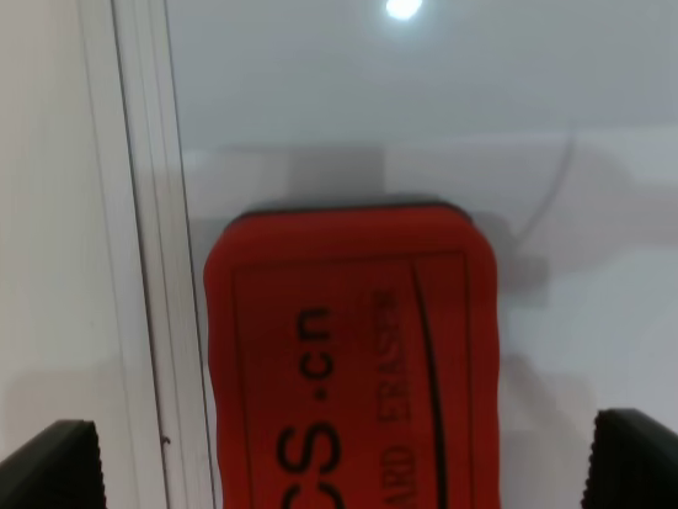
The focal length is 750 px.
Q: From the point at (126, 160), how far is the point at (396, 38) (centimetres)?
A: 6.2cm
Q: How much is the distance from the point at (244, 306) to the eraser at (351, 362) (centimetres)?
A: 2.4cm
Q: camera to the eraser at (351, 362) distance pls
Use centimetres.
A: 14.6cm
